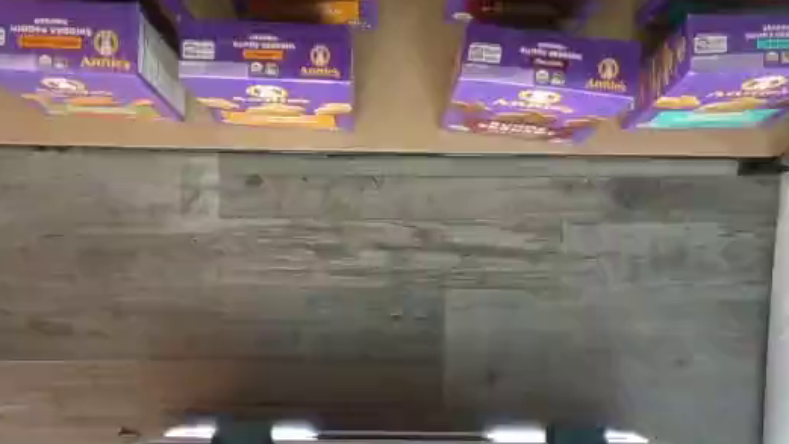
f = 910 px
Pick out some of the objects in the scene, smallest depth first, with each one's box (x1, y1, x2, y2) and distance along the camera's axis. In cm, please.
1. purple cracker box: [444, 23, 641, 142], 72.0 cm
2. purple cracker box: [180, 21, 354, 129], 72.3 cm

